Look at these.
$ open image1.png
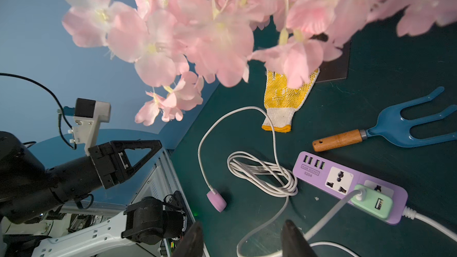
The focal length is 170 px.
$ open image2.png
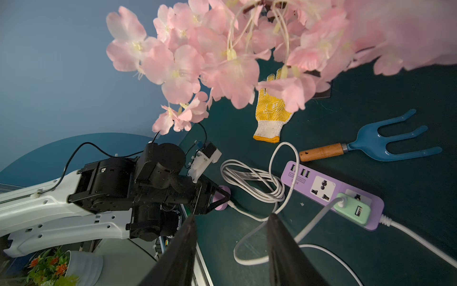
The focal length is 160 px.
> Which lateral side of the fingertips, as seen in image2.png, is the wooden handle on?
right
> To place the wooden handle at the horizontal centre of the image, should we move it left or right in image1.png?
left
